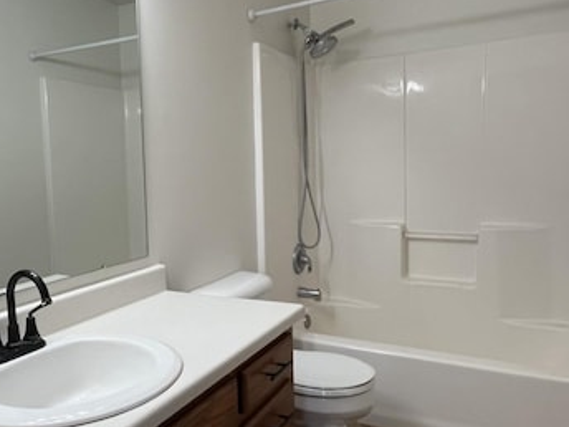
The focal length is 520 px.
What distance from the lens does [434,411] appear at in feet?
7.44

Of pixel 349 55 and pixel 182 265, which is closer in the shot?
pixel 182 265

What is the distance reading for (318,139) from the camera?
3.12 m

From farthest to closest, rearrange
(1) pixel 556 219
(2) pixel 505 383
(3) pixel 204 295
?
(1) pixel 556 219, (2) pixel 505 383, (3) pixel 204 295

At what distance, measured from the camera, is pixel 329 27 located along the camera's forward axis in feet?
9.93

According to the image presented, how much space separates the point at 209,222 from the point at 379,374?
3.33ft

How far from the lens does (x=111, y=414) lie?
0.85m

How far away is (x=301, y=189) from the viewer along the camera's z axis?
2990mm

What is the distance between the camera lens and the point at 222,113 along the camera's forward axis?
2.19 meters

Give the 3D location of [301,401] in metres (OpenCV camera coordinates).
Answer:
(0.05, 0.68, 1.86)

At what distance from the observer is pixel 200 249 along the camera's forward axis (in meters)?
2.05

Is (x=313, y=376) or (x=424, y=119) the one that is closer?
(x=313, y=376)

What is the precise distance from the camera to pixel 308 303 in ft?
9.91

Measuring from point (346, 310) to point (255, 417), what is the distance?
70.3 inches

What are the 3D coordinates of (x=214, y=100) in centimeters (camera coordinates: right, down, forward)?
(-30, -47, 213)

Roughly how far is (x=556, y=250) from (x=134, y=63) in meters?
2.18

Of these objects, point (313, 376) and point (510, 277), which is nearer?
point (313, 376)

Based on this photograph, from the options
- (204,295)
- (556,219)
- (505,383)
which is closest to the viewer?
(204,295)

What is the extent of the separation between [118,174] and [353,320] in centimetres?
182

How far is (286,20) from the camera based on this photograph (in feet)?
9.22

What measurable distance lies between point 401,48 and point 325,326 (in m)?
1.59

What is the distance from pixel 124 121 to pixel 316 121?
161 cm

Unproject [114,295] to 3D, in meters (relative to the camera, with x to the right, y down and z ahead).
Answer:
(-0.53, 0.25, 1.53)
